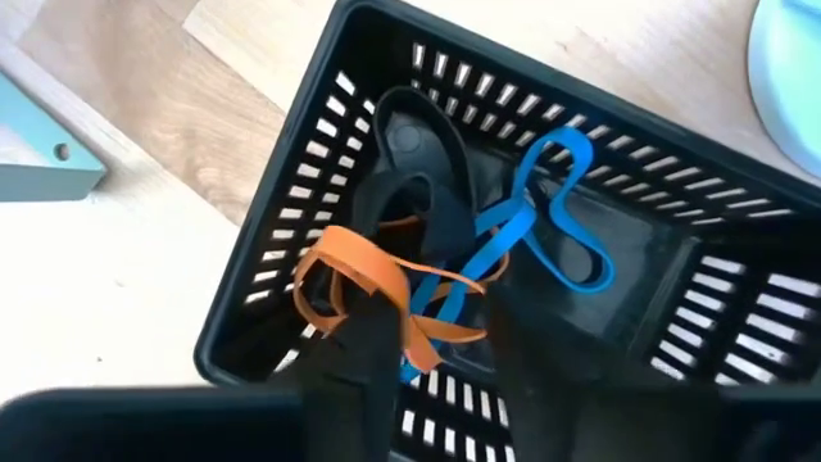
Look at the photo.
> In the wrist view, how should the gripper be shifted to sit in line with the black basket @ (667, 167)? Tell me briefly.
The offset is 6.3 centimetres right and 3.1 centimetres up.
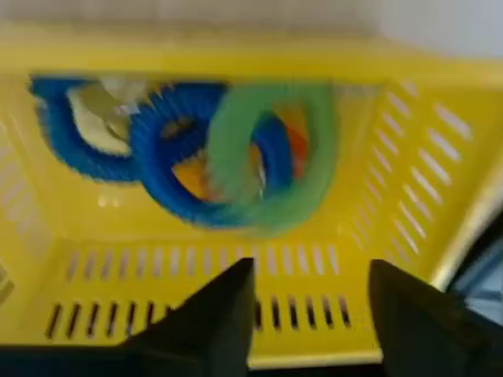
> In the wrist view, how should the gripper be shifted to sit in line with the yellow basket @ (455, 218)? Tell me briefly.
The offset is 4.0 centimetres right and 1.8 centimetres up.
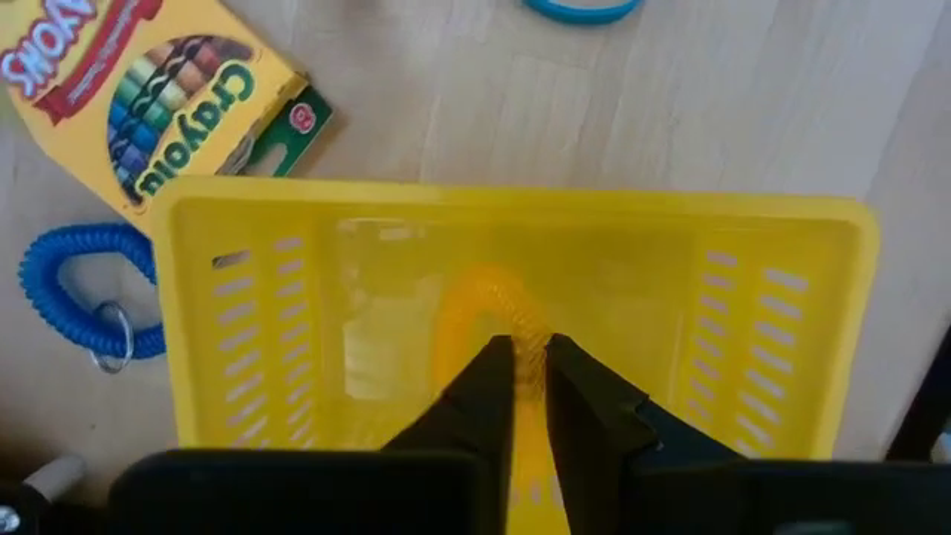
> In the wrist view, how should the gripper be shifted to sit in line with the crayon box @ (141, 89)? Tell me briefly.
The offset is 10.9 centimetres left and 5.8 centimetres up.
